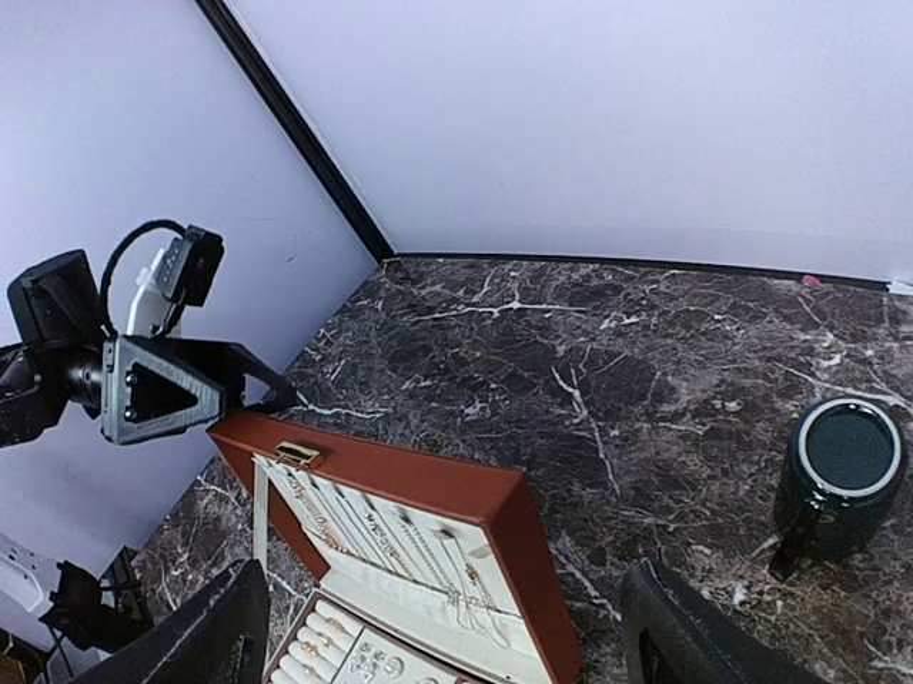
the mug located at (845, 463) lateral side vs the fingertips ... right
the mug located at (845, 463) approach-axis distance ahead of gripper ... 101 mm
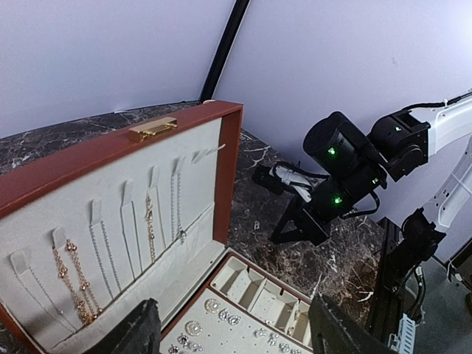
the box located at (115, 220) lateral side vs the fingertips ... left
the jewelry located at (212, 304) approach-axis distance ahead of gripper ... 97 mm
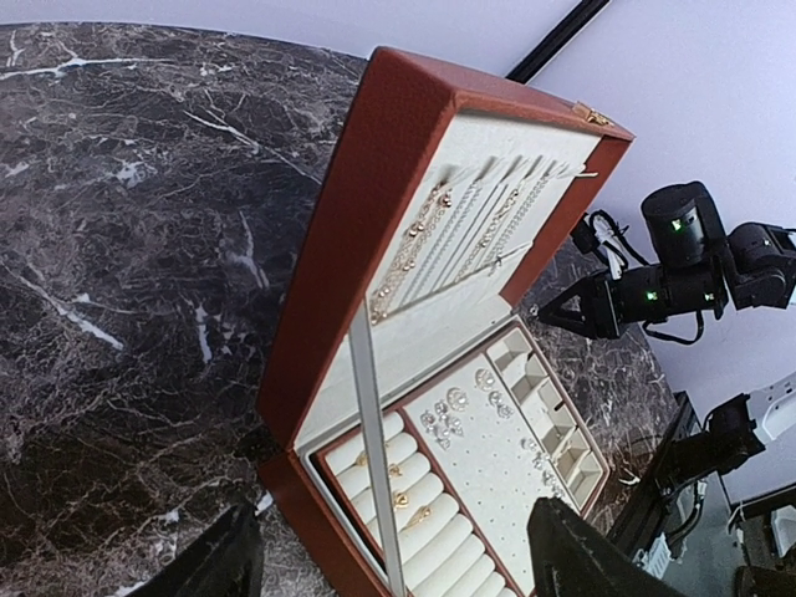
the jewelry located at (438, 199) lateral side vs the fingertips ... right
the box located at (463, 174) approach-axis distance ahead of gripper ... 96 mm
